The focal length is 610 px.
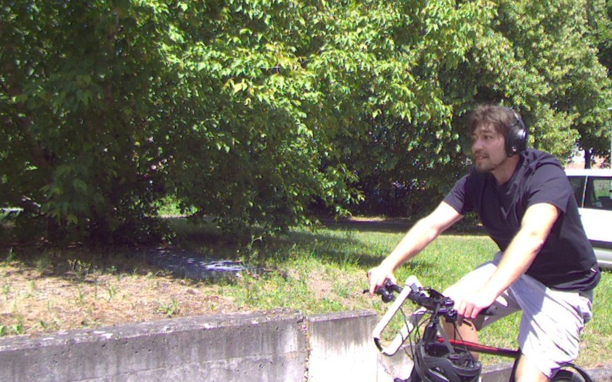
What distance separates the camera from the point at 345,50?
5.83 metres

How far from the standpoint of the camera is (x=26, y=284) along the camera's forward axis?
13.0ft

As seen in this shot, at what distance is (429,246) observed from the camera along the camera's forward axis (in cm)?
267

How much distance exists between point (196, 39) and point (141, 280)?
211 centimetres

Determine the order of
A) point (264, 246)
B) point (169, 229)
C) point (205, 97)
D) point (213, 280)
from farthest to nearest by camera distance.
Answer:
point (169, 229) → point (264, 246) → point (205, 97) → point (213, 280)

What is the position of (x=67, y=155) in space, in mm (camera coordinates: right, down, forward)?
(-1940, -279, 4895)

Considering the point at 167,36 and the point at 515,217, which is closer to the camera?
the point at 515,217

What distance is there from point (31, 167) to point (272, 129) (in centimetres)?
250

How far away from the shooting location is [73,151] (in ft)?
17.0

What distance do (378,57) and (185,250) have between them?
2.68 meters

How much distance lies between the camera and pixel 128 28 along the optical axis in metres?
4.75

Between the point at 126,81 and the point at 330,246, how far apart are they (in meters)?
3.80

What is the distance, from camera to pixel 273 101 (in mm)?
6252

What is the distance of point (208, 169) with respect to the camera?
7.59 meters

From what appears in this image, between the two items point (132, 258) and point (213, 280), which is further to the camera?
point (132, 258)

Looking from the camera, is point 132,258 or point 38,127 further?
point 132,258

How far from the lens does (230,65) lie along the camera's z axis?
444 cm

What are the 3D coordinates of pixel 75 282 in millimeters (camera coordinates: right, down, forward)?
(-1578, 603, 4112)

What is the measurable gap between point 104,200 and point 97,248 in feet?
1.68

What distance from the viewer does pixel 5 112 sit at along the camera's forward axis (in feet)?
19.6

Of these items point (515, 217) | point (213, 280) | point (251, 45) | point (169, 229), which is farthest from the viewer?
point (169, 229)

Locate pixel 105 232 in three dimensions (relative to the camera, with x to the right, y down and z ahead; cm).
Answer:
(-222, 44, 665)

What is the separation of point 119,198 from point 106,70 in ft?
7.75
